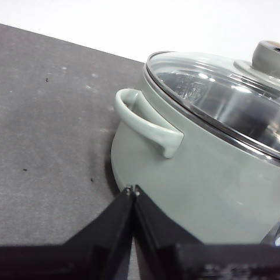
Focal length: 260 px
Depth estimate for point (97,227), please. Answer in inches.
~3.5 inches
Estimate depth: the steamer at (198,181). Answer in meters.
~0.218 meters
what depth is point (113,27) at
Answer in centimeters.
~72.2 centimeters
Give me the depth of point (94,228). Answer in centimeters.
~8.8 centimeters
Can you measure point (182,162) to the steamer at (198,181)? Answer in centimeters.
~2.0 centimeters
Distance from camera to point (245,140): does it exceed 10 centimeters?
yes
